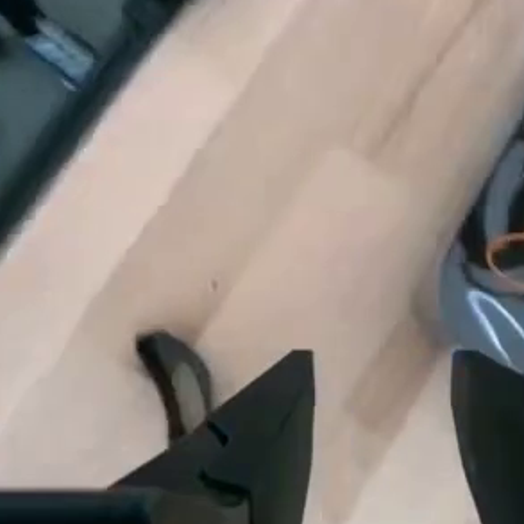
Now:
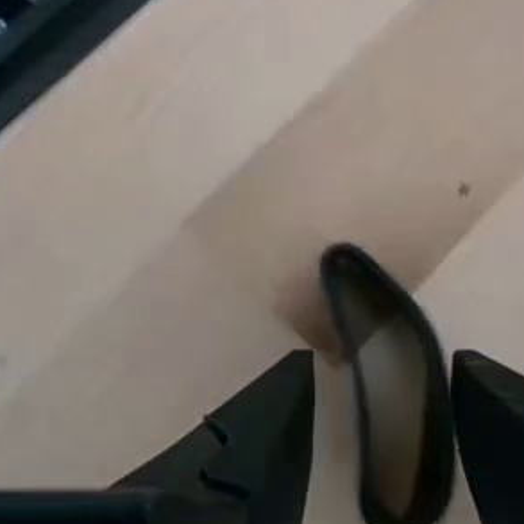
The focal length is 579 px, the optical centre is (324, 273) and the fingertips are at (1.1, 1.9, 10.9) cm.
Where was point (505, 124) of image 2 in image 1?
[232, 244]
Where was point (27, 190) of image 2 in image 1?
out of view
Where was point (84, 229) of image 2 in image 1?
[25, 340]
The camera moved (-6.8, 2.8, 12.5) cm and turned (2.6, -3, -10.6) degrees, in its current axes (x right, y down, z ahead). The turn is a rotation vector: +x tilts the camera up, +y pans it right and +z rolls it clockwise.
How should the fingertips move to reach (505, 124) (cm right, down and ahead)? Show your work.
In image 1: (232, 244)
Lens distortion: small
With the camera's turn undone = (232, 244) rotated by (-2.6, 3, 10.6) degrees = (267, 257)
Disparity in x = 267 - 505 = -238 px
Pixels from centre = 267 - 324 = -57 px
Depth = (focal length * move right - pixels from centre * move ahead) / disparity = (579 * (-6.8) - (-57) * 12.5) / (-238) = (-3937.2 - (-712.5)) / (-238) = -3224.7 / (-238) = 13.5 cm
Right of the camera = (x - centre x) * depth / focal length = (505 - 324) * 13.5 / 579 = 4.2 cm
Down from the camera = (y - centre y) * depth / focal length = (124 - 273) * 13.5 / 579 = -3.5 cm
From the fingertips = (right, down, depth) - fingertips = (4.2, -3.5, 13.5) - (1.1, 1.9, 10.9) = (3.1, -5.4, 2.6) cm
Between the fingers? no
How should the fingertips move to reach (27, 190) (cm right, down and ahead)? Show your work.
In image 1: out of view, so can't triangulate
Depth by eye ≈ 12.8 cm
Right of the camera = (x - centre x) * depth / focal length = (27 - 324) * 12.8 / 579 = -6.6 cm
Down from the camera = (y - centre y) * depth / focal length = (190 - 273) * 12.8 / 579 = -1.8 cm
From the fingertips = (right, down, depth) - fingertips = (-6.6, -1.8, 12.8) - (1.1, 1.9, 10.9) = (-7.7, -3.7, 1.9) cm
Between the fingers? no
